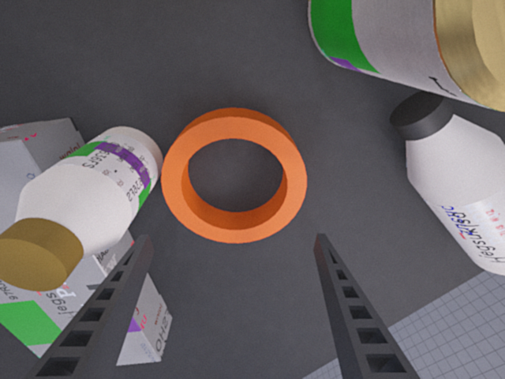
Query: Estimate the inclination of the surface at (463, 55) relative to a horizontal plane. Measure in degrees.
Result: approximately 45 deg
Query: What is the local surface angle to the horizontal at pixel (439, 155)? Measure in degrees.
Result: approximately 35 deg
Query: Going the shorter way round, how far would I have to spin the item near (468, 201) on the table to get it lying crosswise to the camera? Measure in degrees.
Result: approximately 44 deg
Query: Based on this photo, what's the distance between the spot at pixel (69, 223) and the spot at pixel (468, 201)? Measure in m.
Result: approximately 0.22 m
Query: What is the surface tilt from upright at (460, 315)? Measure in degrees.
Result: approximately 0 deg
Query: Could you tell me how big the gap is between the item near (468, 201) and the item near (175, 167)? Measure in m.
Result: approximately 0.06 m
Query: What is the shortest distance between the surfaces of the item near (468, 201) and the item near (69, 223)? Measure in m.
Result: approximately 0.16 m
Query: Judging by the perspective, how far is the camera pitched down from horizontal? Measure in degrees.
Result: approximately 59 deg
